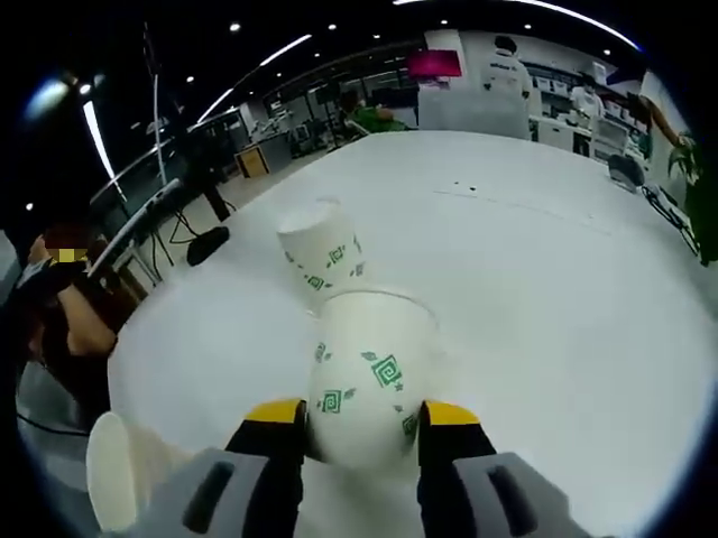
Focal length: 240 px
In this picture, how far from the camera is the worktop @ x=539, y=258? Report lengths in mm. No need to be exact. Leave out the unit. 194
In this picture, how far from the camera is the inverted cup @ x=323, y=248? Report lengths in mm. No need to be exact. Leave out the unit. 162
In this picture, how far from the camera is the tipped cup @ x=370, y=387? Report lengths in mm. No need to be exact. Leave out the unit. 92
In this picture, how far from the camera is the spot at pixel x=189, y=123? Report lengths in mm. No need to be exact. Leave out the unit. 3310
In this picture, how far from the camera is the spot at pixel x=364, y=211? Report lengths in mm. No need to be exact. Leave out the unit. 334
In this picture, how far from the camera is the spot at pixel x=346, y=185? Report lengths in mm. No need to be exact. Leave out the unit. 435
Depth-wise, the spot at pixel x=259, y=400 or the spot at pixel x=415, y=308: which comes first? spot at pixel x=415, y=308
